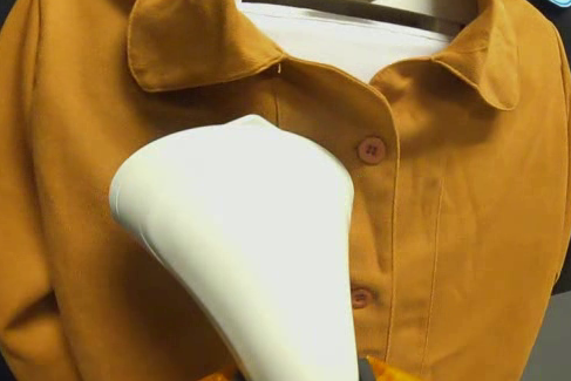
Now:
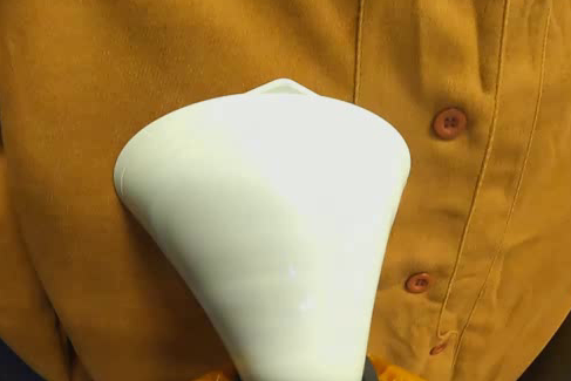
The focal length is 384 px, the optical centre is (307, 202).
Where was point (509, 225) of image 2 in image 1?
[423, 353]
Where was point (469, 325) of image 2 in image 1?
out of view
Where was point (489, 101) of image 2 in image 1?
[384, 279]
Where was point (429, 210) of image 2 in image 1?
hidden
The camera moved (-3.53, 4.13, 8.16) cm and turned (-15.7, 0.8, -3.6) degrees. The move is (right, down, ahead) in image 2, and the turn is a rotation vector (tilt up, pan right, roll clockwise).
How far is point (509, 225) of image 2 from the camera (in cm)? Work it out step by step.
Match in image 1: (423, 353)
Lens distortion: too large to triangulate
Depth by eye ≈ 18.5 cm
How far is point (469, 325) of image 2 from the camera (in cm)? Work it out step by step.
Match in image 1: out of view, so can't triangulate
Depth by eye ≈ 21.9 cm
